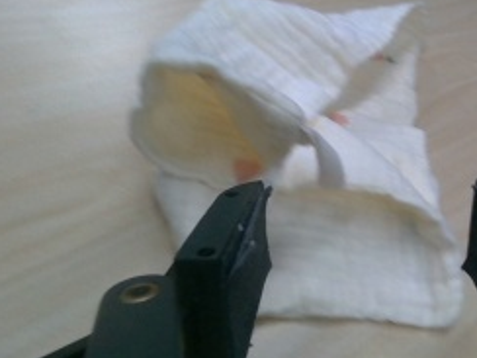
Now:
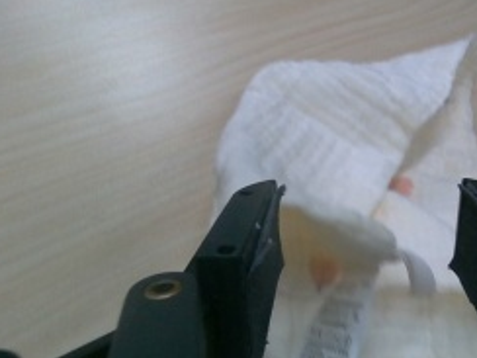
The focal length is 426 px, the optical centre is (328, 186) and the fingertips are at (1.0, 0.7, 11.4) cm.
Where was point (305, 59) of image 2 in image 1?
out of view
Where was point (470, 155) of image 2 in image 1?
[407, 106]
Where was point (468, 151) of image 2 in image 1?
[405, 103]
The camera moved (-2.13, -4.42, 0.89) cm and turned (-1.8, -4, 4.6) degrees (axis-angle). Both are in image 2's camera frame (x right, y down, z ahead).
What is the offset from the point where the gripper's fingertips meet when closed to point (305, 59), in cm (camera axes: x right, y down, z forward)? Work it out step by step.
In image 1: out of view, so can't triangulate
Depth by eye ≈ 29.3 cm
Right of the camera = (x - centre x) × depth / focal length = (305 - 328) × 29.3 / 426 = -1.6 cm
Down from the camera = (y - centre y) × depth / focal length = (59 - 186) × 29.3 / 426 = -8.7 cm
From the fingertips = (right, down, depth) - fingertips = (-1.6, -8.7, 29.3) - (1.0, 0.7, 11.4) = (-2.6, -9.4, 17.9) cm
If I closed now, would that point be between the fingertips? no
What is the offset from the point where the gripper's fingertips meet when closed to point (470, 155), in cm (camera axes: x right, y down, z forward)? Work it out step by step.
In image 1: (407, 106)
Lens distortion: small
With the camera's turn undone = (407, 106) rotated by (1.8, 4, -4.6) degrees = (431, 83)
Parallax in y = 83 - 155 = -72 px
Pixels from centre = 83 - 186 = -103 px
Depth = (focal length × move down - pixels from centre × move ahead) / parallax = (426 × (-4.42) - (-103) × 0.89) / (-72) = (-1882.92 - (-91.67)) / (-72) = -1791.25 / (-72) = 24.9 cm
Right of the camera = (x - centre x) × depth / focal length = (470 - 328) × 24.9 / 426 = 8.3 cm
Down from the camera = (y - centre y) × depth / focal length = (155 - 186) × 24.9 / 426 = -1.8 cm
From the fingertips = (right, down, depth) - fingertips = (8.3, -1.8, 24.9) - (1.0, 0.7, 11.4) = (7.3, -2.5, 13.5) cm
If I closed now, would that point be between the fingertips? no
